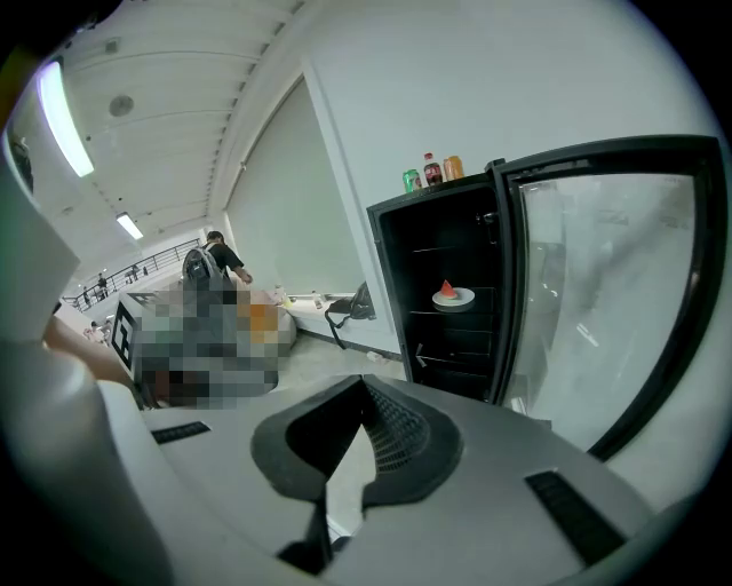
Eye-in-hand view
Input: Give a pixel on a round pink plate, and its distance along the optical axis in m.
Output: The camera can't see the round pink plate from here.
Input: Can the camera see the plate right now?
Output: yes
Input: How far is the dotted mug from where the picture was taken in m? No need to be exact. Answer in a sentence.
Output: This photo doesn't show any dotted mug.
